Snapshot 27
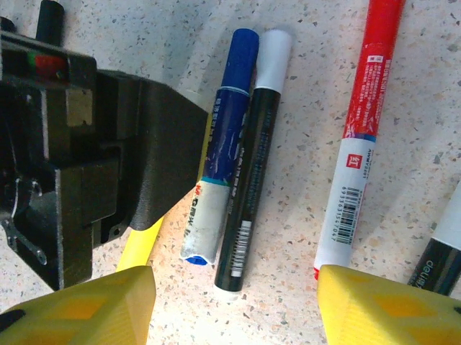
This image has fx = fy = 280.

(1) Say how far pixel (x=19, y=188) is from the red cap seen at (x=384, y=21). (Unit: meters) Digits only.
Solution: 0.160
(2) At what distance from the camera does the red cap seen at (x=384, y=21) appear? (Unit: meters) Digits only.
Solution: 0.128
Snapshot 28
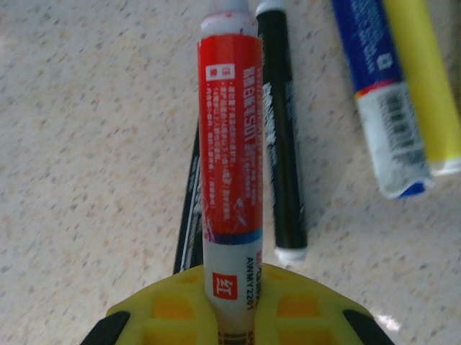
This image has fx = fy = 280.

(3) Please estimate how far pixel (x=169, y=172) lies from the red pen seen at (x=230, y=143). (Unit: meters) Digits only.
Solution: 0.098
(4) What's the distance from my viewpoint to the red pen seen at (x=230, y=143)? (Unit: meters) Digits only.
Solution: 0.060
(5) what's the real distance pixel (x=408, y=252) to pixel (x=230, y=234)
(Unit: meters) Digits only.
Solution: 0.106
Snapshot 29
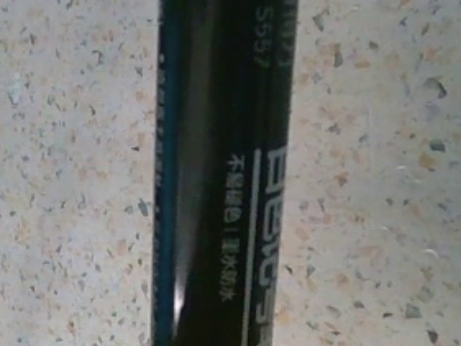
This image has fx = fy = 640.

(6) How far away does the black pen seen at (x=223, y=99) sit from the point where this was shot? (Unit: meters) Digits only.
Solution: 0.066
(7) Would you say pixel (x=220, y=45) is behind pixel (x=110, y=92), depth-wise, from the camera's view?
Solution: nope
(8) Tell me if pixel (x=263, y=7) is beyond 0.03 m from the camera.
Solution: yep
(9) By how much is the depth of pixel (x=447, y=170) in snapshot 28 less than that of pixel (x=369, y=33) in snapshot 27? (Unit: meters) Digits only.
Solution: 0.021
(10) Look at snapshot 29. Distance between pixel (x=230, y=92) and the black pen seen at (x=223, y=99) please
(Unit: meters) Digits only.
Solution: 0.001
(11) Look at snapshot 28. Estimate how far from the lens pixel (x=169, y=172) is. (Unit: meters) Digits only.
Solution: 0.152
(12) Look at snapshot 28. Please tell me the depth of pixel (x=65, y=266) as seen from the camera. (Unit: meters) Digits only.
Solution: 0.172
